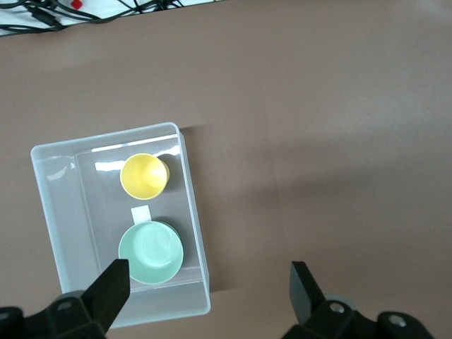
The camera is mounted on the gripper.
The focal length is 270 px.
How should I move — left/right, up/down — so the gripper aims at the cup in mm?
150 mm to the left, then 24 mm up

Give the lateral move that would center the gripper on the bowl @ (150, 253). Use mm.
144 mm to the left

